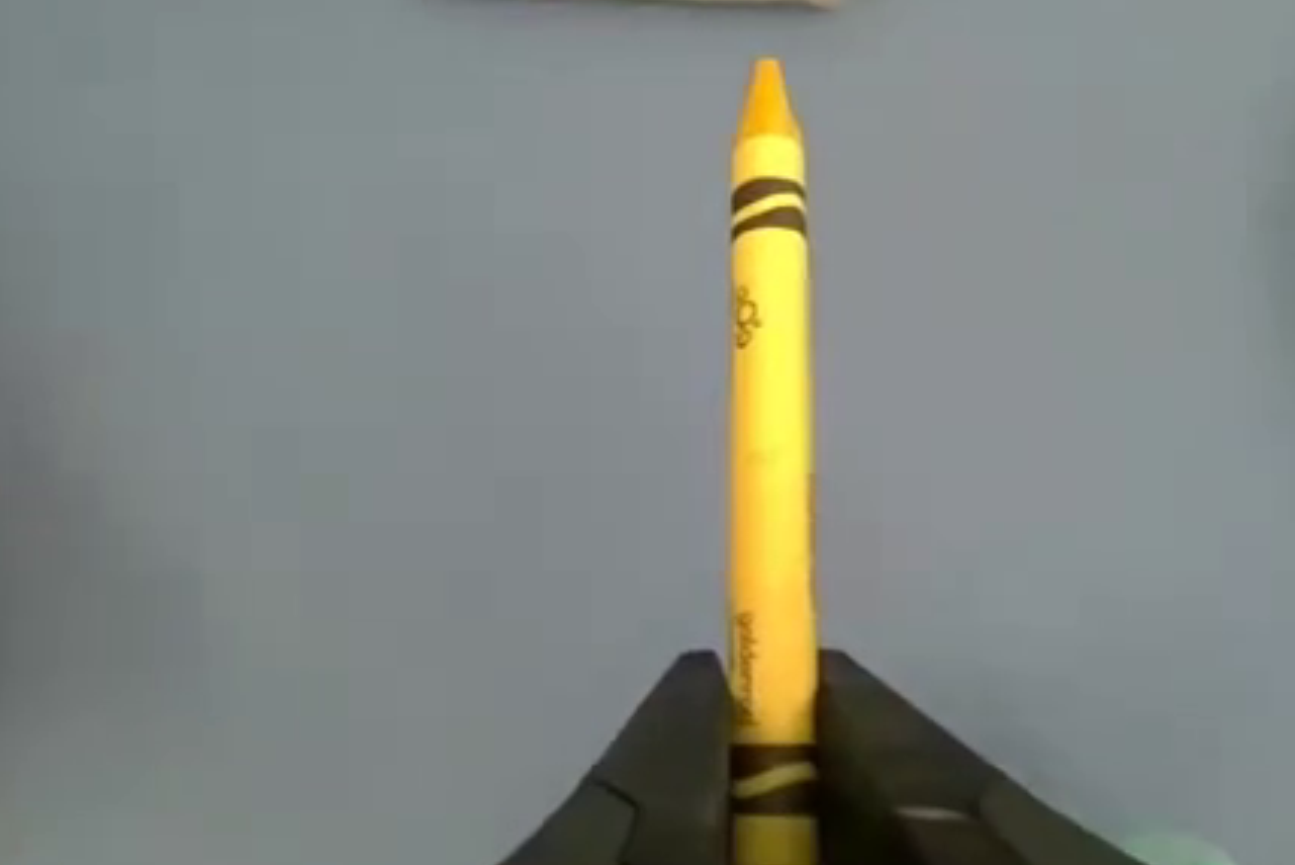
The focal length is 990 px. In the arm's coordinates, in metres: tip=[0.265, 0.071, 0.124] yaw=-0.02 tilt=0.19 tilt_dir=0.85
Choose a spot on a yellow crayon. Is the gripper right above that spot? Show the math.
Yellow crayon: at (768, 444)
Going straight down, the gripper lands at: (665, 491)
Gap right in the picture ≈ -0.004 m
Gap up in the picture ≈ 0.029 m
Picture right, in the arm's axes = (cos(yaw), sin(yaw)) = (cos(-0.02), sin(-0.02)) = (1.000, -0.020)
Picture up, in the arm's axes = (-sin(yaw), cos(yaw)) = (0.020, 1.000)
Move = gap right × picture right + gap up × picture up = -0.004 × (1.000, -0.020) + 0.029 × (0.020, 1.000) = (-0.003, 0.029) m
Target = tip + move = (0.265, 0.071) + (-0.003, 0.029) = (0.262, 0.100) m
Length of the move = √((-0.003)² + 0.029²) = 0.029 m
Lined up (within 0.02 m)? 0.029 ≥ 0.02, so no
